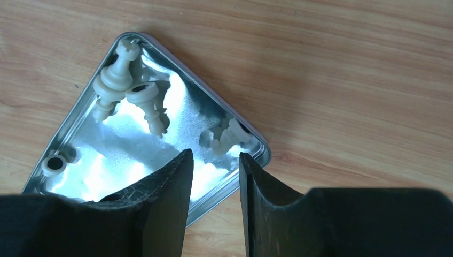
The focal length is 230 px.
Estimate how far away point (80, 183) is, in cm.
19.4
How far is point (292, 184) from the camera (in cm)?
17.4
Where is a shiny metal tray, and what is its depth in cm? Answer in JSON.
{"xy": [115, 153], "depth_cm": 17.4}
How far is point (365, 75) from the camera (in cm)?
13.2
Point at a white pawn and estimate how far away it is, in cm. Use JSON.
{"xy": [235, 136], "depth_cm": 15.3}
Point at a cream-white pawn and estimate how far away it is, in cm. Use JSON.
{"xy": [112, 83], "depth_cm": 13.3}
